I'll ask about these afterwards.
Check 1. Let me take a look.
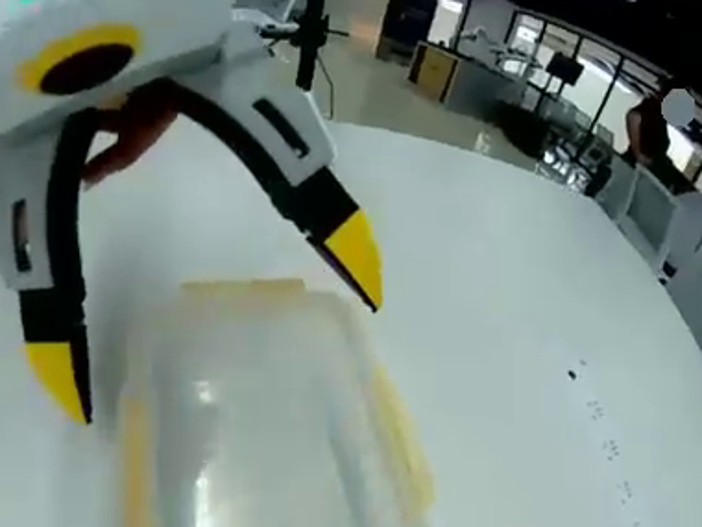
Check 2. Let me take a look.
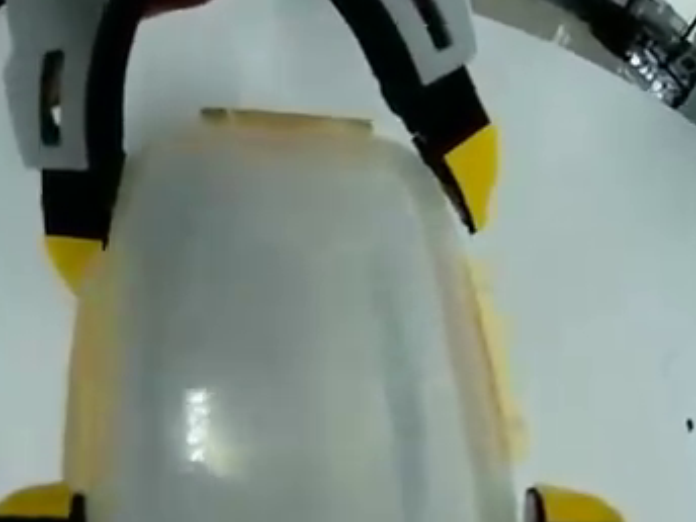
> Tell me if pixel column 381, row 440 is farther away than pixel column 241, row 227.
No.
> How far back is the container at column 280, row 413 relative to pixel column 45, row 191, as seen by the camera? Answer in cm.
4 centimetres.
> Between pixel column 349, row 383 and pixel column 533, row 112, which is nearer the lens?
Pixel column 349, row 383.
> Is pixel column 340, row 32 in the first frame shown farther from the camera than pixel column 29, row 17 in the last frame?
Yes.
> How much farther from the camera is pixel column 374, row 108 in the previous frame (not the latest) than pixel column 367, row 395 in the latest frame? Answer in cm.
317 centimetres.
